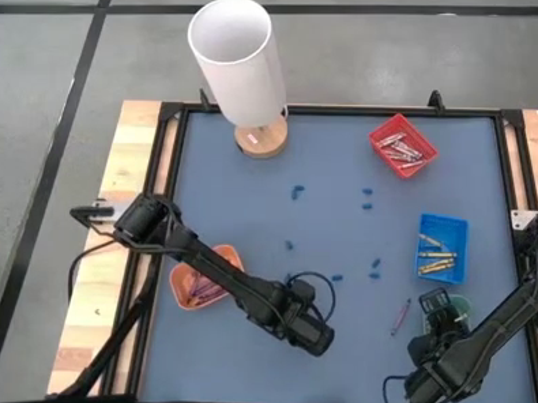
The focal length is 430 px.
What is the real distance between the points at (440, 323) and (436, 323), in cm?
1.1
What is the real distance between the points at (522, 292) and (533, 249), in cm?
7.9
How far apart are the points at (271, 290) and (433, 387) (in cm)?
30.7
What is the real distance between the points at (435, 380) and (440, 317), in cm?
14.8
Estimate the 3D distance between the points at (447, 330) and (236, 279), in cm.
39.0
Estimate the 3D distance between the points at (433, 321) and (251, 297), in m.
0.357
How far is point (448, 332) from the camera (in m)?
0.772
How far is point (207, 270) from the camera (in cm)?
68.4
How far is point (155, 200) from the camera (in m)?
0.703
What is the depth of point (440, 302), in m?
0.817
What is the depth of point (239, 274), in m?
0.710
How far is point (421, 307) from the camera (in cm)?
82.8
